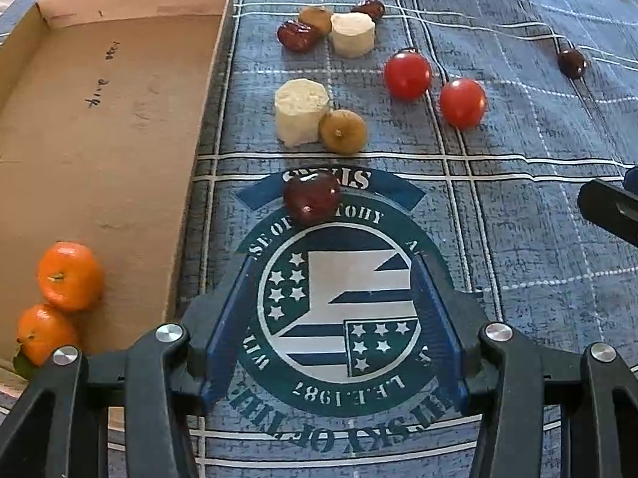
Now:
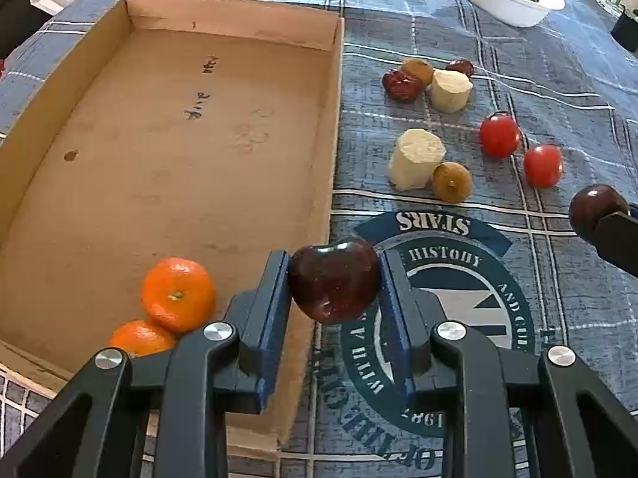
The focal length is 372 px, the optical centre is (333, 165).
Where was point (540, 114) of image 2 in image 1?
[467, 48]
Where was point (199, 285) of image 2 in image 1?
[81, 266]
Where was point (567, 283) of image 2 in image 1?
[499, 235]
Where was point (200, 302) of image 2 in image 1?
[83, 283]
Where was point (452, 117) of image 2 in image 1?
[357, 62]
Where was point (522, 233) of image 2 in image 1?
[438, 181]
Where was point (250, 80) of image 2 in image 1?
[147, 57]
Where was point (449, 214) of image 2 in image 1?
[346, 167]
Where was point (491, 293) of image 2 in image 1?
[396, 252]
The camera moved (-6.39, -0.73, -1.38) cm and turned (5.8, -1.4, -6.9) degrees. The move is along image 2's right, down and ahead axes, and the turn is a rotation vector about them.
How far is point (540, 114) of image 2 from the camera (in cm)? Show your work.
Match in image 1: (467, 48)
Lens distortion: too large to triangulate
Depth ≈ 30.3 cm
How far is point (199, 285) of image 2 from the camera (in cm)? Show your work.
Match in image 1: (81, 266)
Lens distortion: too large to triangulate
Depth ≈ 15.6 cm
